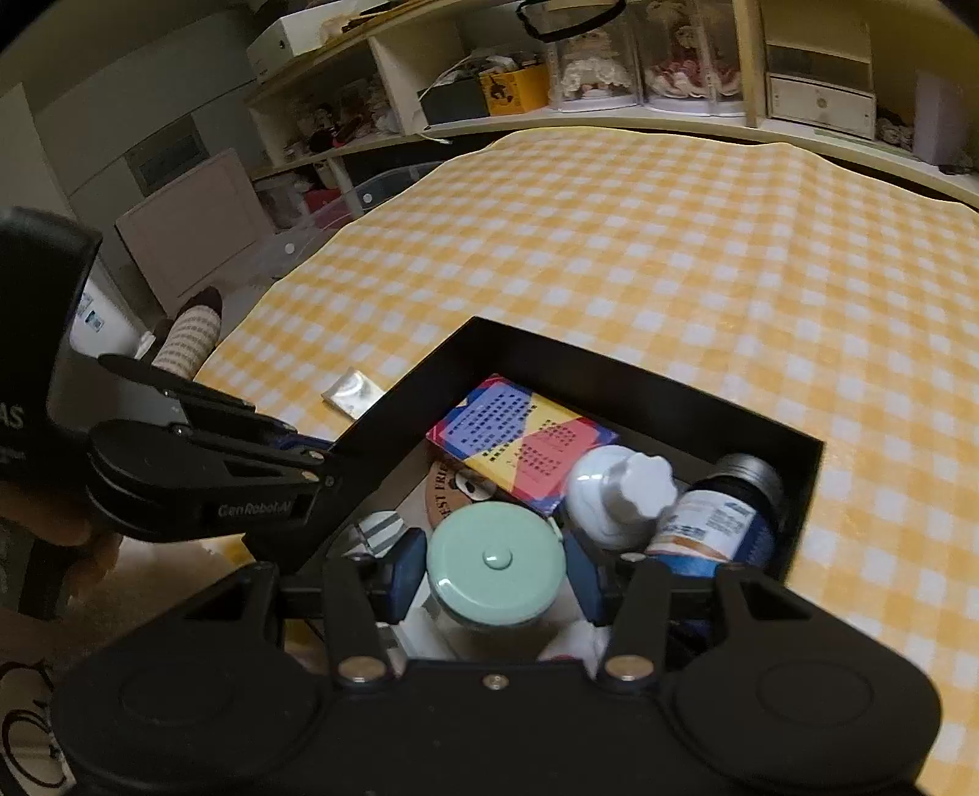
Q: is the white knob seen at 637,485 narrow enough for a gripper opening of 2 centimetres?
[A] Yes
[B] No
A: B
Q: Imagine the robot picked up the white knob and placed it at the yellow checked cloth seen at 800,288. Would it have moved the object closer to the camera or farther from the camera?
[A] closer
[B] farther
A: B
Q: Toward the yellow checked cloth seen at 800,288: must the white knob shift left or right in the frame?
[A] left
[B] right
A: B
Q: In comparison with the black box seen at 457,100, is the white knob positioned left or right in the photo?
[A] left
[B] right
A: B
